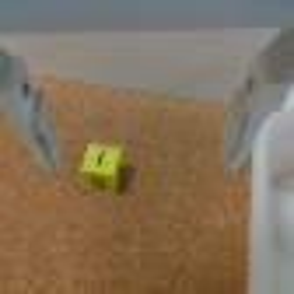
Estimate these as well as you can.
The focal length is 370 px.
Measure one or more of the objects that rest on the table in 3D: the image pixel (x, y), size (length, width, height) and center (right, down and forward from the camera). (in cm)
- yellow cube: [99, 169]; [6.2, 3.7, 3.6]; [-4.3, 1.3, 38.9] cm

